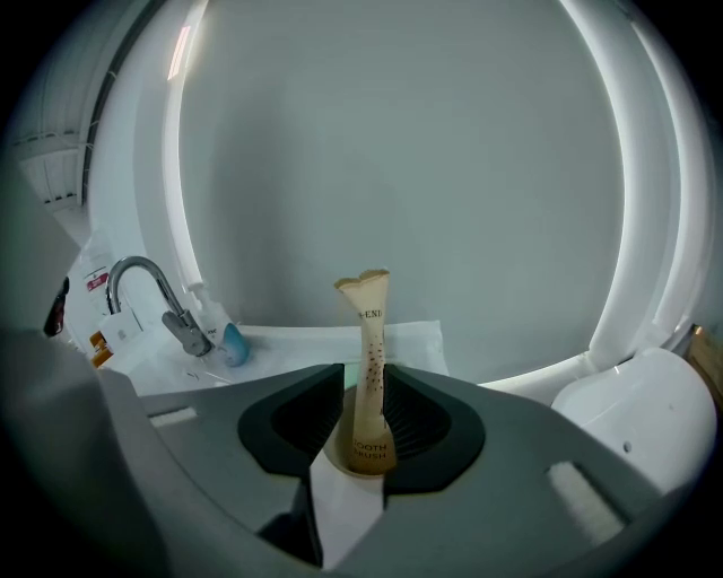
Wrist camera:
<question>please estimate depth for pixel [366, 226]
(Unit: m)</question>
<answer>0.35 meters.</answer>
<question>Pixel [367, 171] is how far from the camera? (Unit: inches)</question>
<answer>12 inches.</answer>
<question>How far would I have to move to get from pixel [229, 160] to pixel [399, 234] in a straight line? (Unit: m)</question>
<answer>0.48 meters.</answer>
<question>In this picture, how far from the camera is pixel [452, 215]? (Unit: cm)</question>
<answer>32 centimeters.</answer>
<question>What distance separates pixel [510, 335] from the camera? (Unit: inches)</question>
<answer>15 inches.</answer>
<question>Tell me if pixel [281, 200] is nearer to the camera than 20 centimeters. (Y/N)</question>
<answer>N.</answer>
